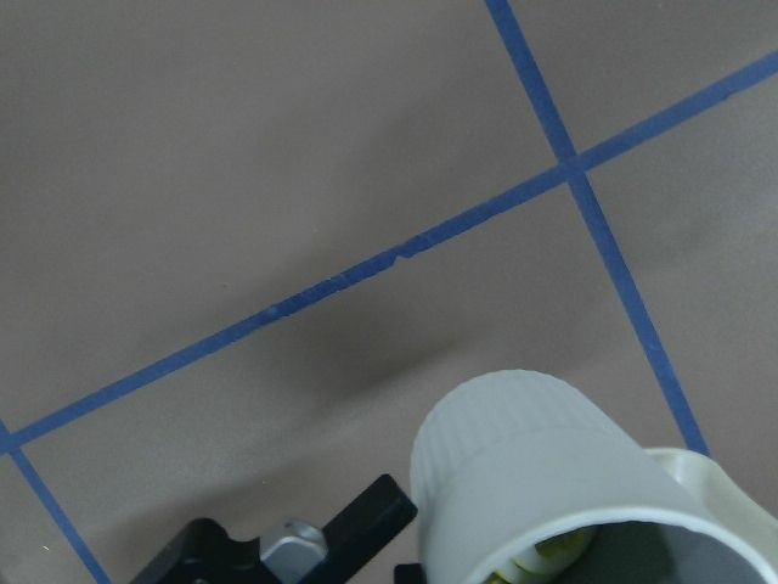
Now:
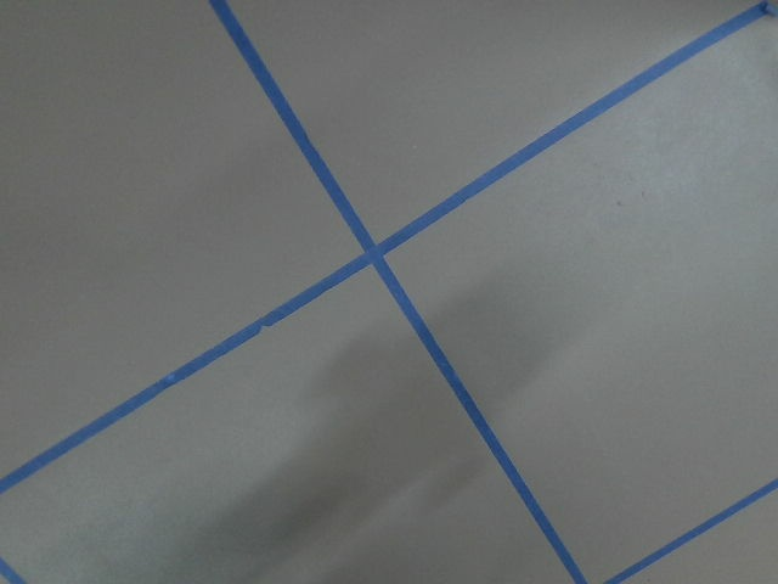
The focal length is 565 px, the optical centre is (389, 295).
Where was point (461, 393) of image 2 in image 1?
[672, 394]
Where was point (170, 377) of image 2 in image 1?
[271, 311]
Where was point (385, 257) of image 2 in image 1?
[587, 173]
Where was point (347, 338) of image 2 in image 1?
[514, 289]
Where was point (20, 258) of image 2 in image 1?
[107, 129]
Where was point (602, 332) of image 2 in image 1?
out of view
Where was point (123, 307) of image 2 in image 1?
[223, 208]
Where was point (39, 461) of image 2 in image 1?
[106, 395]
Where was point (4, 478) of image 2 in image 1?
[65, 409]
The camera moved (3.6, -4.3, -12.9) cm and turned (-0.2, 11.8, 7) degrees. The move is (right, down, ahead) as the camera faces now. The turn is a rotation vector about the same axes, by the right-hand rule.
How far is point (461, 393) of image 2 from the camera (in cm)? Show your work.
Same point in image 1: (672, 394)
Lens distortion: small
With the camera's turn undone = (672, 394) rotated by (0.2, -11.8, -7) degrees = (547, 359)
Disparity in x = 547 − 461 = 86 px
Pixels from centre = 547 − 389 = 158 px
Depth = (focal length × move right − pixels from centre × move ahead) ÷ disparity = (565 × 3.6 − 158 × (-12.9)) ÷ 86 = (2034 − (-2038.2)) ÷ 86 = 4072.2 ÷ 86 = 47.4 cm
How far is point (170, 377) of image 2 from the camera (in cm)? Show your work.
Same point in image 1: (271, 311)
Lens distortion: small
With the camera's turn undone = (271, 311) rotated by (0.2, -11.8, -7) degrees = (146, 333)
Disparity in y = 333 − 377 = -44 px
Pixels from centre = 333 − 295 = 38 px
Depth = (focal length × move down − pixels from centre × move ahead) ÷ disparity = (565 × (-4.3) − 38 × (-12.9)) ÷ (-44) = (-2429.5 − (-490.2)) ÷ (-44) = -1939.3 ÷ (-44) = 44.1 cm
